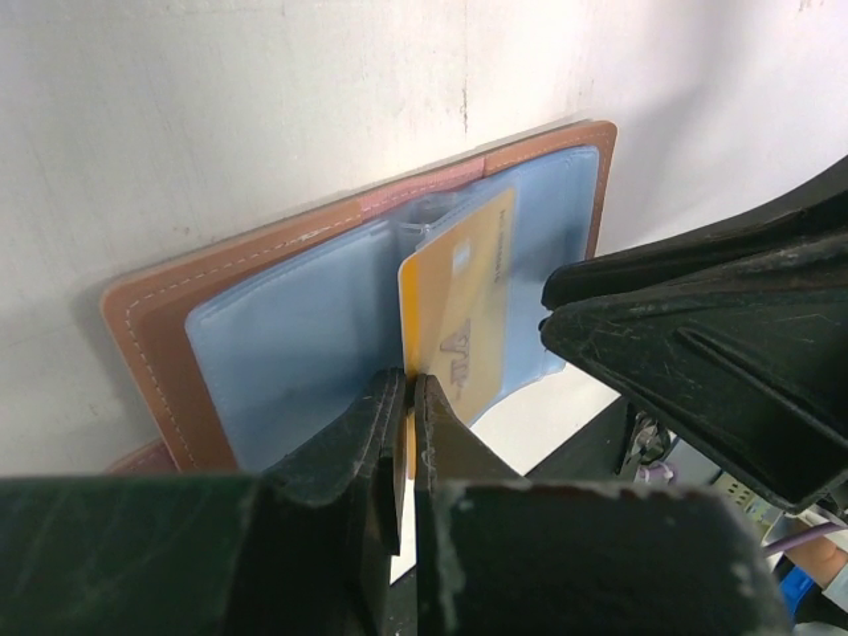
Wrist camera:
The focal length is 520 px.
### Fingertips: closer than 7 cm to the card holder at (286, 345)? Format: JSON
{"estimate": true}

